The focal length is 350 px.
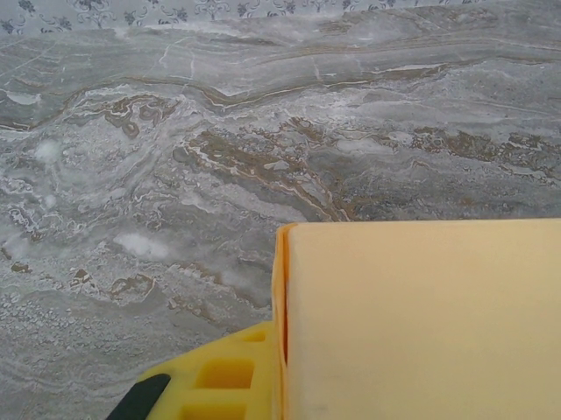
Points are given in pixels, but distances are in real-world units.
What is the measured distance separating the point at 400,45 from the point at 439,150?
13.8cm

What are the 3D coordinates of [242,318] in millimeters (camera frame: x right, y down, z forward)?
(-21, 54, 171)

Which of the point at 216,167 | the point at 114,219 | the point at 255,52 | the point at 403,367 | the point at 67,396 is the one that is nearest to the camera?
the point at 403,367

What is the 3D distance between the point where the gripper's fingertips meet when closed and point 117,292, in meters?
0.122

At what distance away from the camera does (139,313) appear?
171 millimetres

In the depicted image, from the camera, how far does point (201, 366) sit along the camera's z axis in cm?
6.6

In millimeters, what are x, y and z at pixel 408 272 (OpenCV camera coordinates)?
(20, 10, 55)

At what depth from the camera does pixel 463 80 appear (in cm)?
29.1

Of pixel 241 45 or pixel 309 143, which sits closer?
pixel 309 143

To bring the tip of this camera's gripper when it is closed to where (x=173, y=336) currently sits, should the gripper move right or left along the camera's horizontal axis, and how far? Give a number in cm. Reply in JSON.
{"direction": "left", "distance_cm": 5.5}

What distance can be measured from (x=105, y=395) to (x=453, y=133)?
266 mm

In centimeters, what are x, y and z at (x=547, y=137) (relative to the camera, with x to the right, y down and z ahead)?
(19.4, -5.4, 25.1)

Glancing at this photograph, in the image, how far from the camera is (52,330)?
0.165 metres

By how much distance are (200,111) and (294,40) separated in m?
0.128

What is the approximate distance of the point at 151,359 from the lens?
0.522ft

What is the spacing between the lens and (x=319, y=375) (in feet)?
0.154

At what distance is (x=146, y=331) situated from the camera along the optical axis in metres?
0.166

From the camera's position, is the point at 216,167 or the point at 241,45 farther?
the point at 241,45

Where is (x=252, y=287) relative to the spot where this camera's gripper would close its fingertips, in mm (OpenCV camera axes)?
(-18, 5, 87)

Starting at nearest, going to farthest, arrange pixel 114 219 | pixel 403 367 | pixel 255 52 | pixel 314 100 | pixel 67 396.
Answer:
pixel 403 367 < pixel 67 396 < pixel 114 219 < pixel 314 100 < pixel 255 52

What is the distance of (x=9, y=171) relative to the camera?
22.4cm

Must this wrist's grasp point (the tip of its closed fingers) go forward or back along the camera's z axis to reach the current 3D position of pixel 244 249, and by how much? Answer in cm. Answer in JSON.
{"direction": "forward", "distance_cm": 10.0}

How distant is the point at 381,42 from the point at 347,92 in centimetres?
8.8

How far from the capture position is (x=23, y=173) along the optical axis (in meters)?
0.223

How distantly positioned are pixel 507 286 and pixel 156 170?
0.701ft

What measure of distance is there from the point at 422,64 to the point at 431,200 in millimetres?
156

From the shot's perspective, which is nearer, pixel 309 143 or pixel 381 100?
pixel 309 143
